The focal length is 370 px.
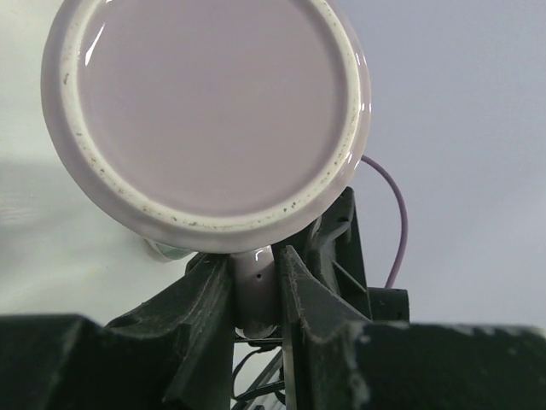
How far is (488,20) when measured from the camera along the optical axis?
654 mm

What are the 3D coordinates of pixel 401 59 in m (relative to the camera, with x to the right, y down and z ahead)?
(0.244, -0.277, 0.706)

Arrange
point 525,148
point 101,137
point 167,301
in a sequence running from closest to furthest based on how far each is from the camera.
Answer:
1. point 167,301
2. point 101,137
3. point 525,148

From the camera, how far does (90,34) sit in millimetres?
105

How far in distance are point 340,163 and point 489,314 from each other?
27.79 inches

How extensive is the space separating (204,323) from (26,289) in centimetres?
28.6

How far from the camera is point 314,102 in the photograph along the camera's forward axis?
0.116 meters

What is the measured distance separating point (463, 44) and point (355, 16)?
0.209 meters

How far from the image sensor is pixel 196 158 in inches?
4.28

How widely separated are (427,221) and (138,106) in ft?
2.241

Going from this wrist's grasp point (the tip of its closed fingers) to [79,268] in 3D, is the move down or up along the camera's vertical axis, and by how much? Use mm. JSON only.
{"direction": "down", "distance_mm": 40}

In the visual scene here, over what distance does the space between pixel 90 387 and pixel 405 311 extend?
0.957 ft

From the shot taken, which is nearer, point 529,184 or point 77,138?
point 77,138

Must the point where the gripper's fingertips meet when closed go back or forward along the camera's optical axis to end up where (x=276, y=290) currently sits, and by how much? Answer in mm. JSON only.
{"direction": "back", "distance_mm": 55}

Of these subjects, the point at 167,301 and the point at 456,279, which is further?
the point at 456,279

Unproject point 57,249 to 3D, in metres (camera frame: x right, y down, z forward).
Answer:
(-0.188, 0.039, 0.319)

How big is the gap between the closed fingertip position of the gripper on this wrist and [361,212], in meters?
0.621

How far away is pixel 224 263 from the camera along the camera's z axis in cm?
11.3

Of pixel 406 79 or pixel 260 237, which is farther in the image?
pixel 406 79

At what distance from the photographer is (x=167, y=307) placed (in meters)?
0.082

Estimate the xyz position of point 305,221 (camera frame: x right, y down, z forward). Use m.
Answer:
(0.010, 0.005, 0.115)

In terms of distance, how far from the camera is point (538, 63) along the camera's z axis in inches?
24.89

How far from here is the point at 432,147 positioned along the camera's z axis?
694mm

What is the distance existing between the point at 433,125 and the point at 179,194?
0.685 metres

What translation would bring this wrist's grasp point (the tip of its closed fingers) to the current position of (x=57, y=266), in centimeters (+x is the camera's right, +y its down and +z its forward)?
(-18.1, 3.5, 16.7)

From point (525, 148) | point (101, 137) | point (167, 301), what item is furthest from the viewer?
point (525, 148)

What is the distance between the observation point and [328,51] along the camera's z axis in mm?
118
